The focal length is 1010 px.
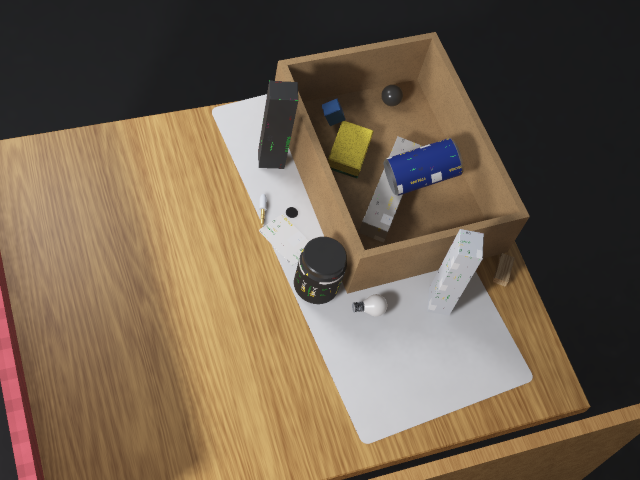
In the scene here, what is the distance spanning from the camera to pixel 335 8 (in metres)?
3.069

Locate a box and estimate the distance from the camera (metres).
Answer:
[277, 124], 1.650 metres

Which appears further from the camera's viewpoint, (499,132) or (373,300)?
(499,132)

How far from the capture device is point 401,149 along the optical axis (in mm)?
1773

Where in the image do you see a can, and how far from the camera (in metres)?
(423, 166), 1.670 metres

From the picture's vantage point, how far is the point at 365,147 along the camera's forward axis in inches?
69.78

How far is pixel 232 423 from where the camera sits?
152.4 cm

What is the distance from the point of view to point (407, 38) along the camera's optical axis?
1798mm

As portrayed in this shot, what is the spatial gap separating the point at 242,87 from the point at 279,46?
0.193 m

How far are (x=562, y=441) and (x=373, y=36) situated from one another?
1874mm

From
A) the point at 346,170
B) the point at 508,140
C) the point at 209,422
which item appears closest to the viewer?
the point at 209,422

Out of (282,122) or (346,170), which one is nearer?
(282,122)

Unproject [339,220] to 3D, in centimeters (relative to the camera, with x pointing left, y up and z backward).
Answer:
(-3.1, 3.1, -161.1)

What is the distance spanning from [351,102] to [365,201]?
214mm

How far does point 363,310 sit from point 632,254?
4.576 ft

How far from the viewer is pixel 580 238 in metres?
2.778

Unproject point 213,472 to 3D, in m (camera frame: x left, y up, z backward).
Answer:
(0.156, -0.341, -1.483)

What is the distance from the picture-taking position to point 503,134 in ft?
9.581

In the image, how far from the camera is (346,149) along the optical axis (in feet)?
5.788
